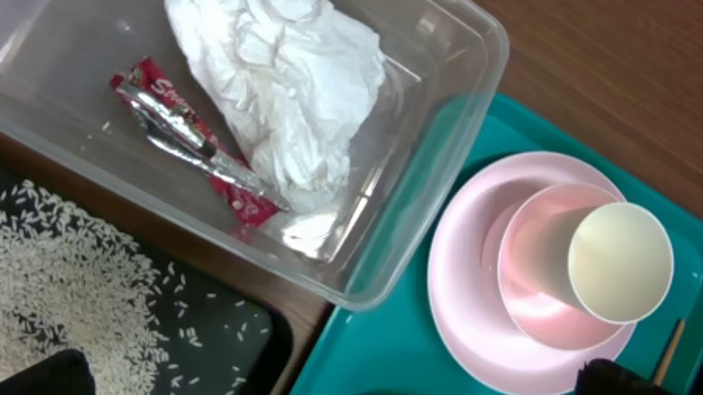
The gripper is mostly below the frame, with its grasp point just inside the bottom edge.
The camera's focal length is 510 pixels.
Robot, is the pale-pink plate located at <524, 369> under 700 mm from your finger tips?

yes

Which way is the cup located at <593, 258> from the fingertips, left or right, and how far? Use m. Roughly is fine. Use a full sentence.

Relative to the jaws, the side-to-side position of the cup located at <593, 258> is 0.17 m right.

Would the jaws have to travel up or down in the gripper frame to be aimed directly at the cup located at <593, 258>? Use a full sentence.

To aim directly at the cup located at <593, 258>, the end effector must shift, in its own frame, down.

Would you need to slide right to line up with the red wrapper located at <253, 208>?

no

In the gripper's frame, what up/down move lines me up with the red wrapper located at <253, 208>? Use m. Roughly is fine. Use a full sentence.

In the gripper frame, the vertical correction needed to align with the red wrapper located at <253, 208> is 0.08 m down.

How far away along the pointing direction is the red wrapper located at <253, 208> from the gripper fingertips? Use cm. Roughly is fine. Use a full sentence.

To be level with the red wrapper located at <253, 208>, the gripper must still advance 23 cm.

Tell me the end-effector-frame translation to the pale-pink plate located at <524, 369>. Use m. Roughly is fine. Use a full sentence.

In the end effector's own frame, reaching the pale-pink plate located at <524, 369> takes a move of 0.15 m right, 0.22 m down and 0.23 m forward.

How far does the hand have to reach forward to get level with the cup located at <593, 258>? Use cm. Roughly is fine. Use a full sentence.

Depth-wise, along the approach, the cup located at <593, 258> lies in front of the fingers by 21 cm.

